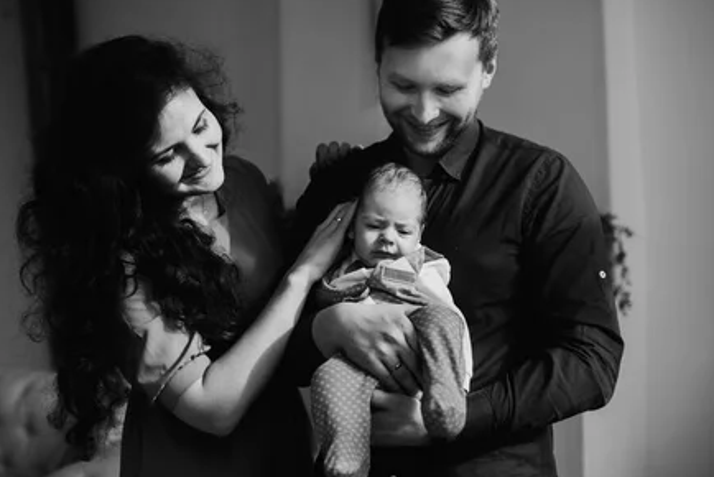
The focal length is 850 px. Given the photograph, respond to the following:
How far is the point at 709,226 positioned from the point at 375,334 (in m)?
1.50

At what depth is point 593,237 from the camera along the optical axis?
4.07 feet

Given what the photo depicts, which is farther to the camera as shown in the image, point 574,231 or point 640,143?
point 640,143

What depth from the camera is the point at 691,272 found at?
2.41 metres

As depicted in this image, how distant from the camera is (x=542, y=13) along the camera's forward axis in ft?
7.51

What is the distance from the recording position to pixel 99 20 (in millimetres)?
3813

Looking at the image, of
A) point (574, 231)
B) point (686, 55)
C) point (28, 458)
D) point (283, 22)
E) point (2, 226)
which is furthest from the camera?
point (2, 226)

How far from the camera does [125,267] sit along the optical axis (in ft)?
4.35

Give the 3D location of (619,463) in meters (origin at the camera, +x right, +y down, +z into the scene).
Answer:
(0.77, 0.66, 2.48)

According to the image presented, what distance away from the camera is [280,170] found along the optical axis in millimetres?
2869

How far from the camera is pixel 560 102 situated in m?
2.29

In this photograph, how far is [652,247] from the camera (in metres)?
2.47

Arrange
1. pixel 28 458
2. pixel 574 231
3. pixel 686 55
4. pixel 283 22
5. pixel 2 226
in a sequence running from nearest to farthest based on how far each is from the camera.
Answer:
pixel 574 231 < pixel 686 55 < pixel 283 22 < pixel 28 458 < pixel 2 226

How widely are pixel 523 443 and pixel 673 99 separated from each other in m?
1.40

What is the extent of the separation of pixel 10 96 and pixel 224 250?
3135 mm

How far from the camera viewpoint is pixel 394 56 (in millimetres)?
1262

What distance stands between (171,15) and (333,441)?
2523 millimetres

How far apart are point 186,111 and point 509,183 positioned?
51 cm

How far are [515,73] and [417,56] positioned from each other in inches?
46.3

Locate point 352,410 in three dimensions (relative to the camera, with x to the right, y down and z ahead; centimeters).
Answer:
(-1, 24, 118)

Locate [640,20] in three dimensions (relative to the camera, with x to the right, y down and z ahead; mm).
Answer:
(790, -606, 2376)

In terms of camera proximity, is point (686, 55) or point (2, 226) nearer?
point (686, 55)

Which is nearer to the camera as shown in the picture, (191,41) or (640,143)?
(640,143)
